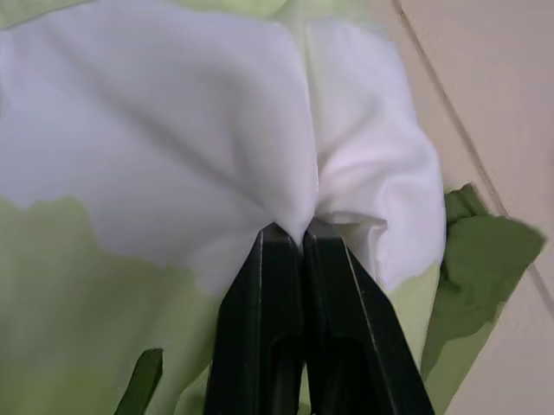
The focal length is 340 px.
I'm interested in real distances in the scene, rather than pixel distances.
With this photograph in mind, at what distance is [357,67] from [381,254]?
0.196 ft

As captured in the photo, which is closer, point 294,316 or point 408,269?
point 294,316

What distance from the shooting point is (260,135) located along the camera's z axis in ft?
0.300

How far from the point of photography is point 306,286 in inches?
2.79

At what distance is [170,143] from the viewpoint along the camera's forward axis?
10.3 cm

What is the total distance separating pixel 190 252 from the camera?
0.327 feet

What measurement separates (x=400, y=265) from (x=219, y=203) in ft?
0.195

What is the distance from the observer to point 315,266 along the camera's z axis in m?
0.069

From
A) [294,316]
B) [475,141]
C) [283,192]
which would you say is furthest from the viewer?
[475,141]

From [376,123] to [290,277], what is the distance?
0.064 metres

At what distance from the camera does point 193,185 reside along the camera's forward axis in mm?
103

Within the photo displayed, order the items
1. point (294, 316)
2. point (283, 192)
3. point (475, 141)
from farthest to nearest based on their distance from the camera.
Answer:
point (475, 141), point (283, 192), point (294, 316)

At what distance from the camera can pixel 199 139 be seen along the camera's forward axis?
0.100 metres

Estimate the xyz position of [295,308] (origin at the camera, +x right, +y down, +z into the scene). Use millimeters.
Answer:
(4, 18, 62)

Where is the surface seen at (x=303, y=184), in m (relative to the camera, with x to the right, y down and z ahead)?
(0.008, -0.006, 0.086)

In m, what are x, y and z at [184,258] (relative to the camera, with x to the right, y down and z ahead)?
(-0.025, 0.015, 0.099)

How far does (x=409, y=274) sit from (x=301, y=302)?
0.212ft

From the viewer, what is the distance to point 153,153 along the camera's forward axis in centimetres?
10.5

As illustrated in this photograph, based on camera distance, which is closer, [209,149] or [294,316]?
[294,316]

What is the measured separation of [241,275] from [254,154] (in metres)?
0.036

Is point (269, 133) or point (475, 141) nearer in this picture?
point (269, 133)

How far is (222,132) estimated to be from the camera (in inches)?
3.83

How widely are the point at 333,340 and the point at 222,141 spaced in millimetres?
63
